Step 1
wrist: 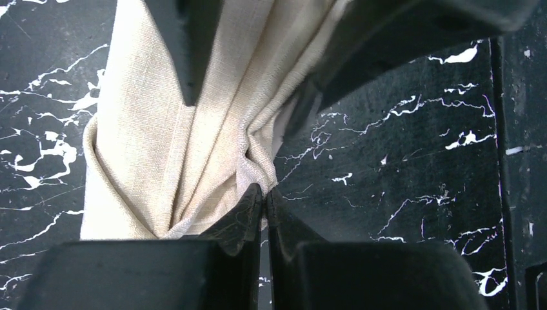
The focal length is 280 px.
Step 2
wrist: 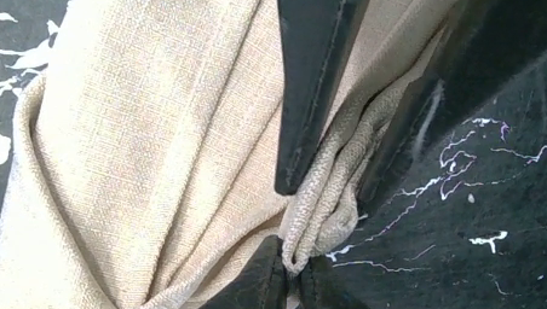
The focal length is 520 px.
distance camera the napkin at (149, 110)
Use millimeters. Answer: 178 millimetres
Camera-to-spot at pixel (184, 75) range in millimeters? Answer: 181 millimetres
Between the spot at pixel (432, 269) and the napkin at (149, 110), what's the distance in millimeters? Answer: 126 millimetres
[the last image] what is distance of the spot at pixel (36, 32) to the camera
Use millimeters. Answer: 191 millimetres
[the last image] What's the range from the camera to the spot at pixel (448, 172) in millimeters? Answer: 205 millimetres
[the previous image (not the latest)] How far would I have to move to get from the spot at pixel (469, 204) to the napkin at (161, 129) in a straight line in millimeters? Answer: 247 millimetres
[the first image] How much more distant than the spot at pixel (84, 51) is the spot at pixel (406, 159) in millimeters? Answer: 40 millimetres
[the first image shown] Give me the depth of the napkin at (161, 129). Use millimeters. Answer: 178 millimetres
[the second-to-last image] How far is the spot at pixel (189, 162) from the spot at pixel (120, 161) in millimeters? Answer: 42 millimetres
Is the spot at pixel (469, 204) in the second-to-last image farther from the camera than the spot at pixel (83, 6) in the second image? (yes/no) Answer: yes
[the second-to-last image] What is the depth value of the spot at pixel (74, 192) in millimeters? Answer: 189 millimetres
